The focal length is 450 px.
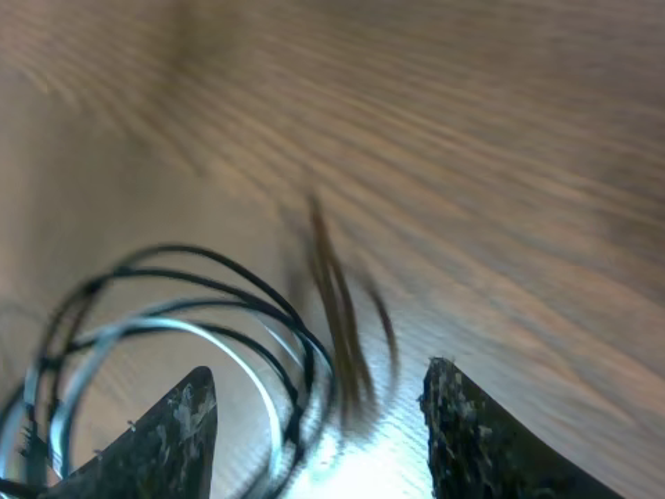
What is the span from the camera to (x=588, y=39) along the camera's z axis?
0.218m

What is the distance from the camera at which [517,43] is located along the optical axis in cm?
23.2

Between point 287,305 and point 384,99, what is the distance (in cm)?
13.5

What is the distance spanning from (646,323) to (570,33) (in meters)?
0.139

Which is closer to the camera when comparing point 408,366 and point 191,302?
point 408,366

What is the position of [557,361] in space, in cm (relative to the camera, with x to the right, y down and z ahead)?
(10.2, 5.1, 20.9)

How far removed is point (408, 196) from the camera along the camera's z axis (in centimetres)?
24.9

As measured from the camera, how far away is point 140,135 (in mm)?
354

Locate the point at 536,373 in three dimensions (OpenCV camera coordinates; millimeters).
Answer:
(94, 57, 212)

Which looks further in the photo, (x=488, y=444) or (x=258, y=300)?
(x=258, y=300)

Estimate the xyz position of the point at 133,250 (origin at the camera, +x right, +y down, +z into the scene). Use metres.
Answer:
(-0.155, 0.001, 0.343)

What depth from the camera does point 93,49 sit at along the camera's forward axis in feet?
1.303

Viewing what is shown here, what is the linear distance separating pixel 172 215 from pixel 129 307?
0.080 meters

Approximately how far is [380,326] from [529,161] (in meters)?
0.113

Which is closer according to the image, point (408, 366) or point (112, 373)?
point (408, 366)

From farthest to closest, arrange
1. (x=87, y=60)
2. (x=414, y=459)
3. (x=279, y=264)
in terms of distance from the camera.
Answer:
(x=87, y=60), (x=279, y=264), (x=414, y=459)

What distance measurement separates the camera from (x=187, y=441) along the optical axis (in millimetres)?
73

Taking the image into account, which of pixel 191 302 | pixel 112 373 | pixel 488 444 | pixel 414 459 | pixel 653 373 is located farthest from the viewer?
pixel 112 373

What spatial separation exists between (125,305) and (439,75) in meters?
0.275

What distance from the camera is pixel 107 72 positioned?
38.4 cm

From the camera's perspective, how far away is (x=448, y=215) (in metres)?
0.238

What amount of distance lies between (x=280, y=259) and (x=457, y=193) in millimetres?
113

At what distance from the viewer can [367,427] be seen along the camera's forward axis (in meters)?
0.244
